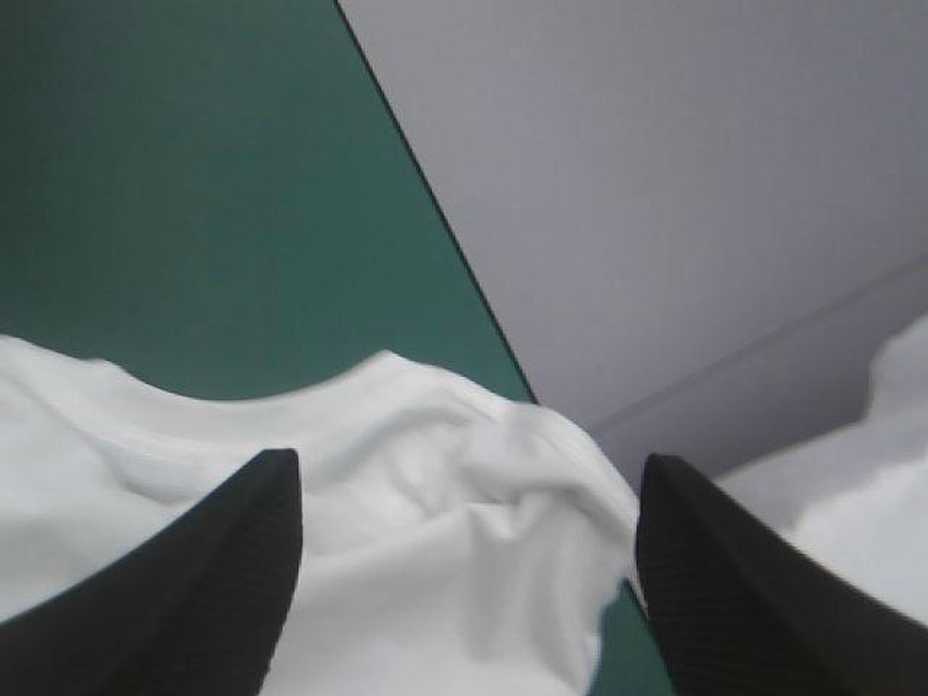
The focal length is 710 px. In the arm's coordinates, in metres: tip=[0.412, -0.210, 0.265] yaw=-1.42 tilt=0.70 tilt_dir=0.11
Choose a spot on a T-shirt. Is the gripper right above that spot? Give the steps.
T-shirt: at (437, 582)
Going straight down, the gripper lands at: (444, 540)
Offset right in the picture ≈ -0.003 m
Offset up in the picture ≈ -0.017 m
Picture right, in the arm's axes = (cos(yaw), sin(yaw)) = (cos(-1.42), sin(-1.42)) = (0.150, -0.989)
Picture up, in the arm's axes = (-sin(yaw), cos(yaw)) = (0.989, 0.150)
Move = offset right × picture right + offset up × picture up = -0.003 × (0.150, -0.989) + (-0.017) × (0.989, 0.150) = (-0.017, 0.000) m
New position = tip + move = (0.412, -0.210) + (-0.017, 0.000) = (0.395, -0.210) m
Distance to move = √((-0.017)² + 0.000²) = 0.017 m
Lined up (within 0.02 m)? 0.017 < 0.02, so yes
